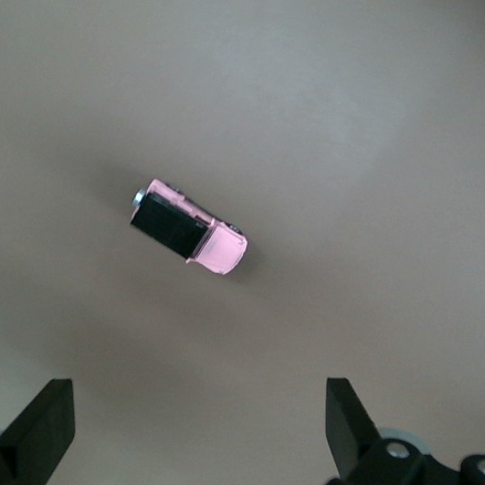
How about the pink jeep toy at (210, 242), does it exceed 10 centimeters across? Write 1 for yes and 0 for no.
0
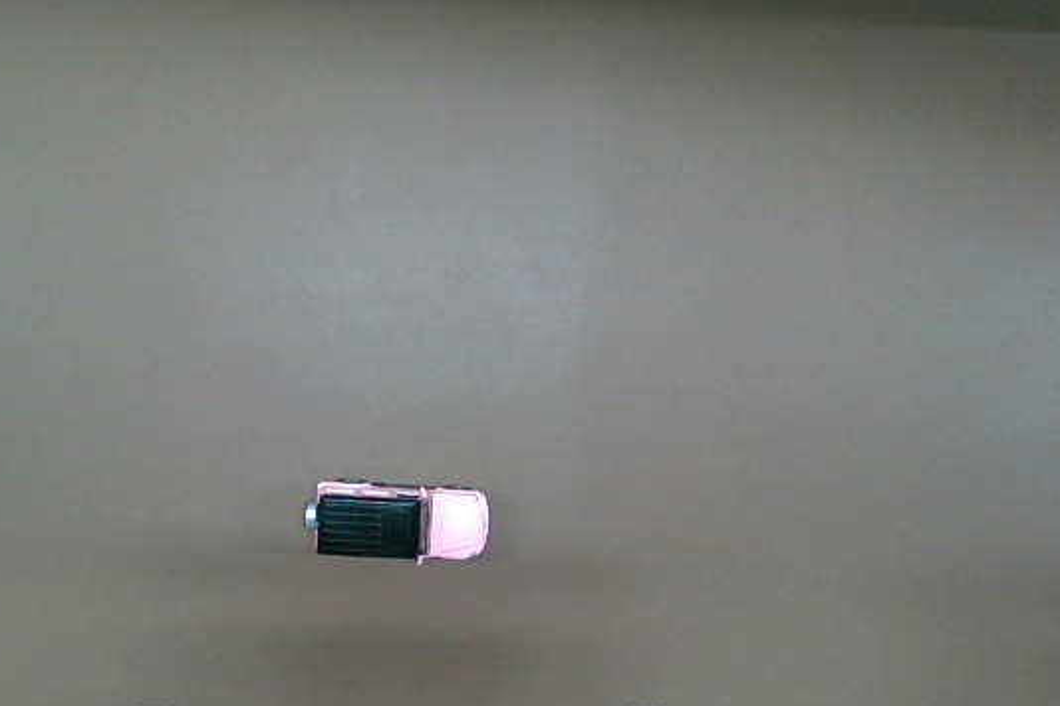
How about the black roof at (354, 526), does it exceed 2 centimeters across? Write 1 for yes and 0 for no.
1
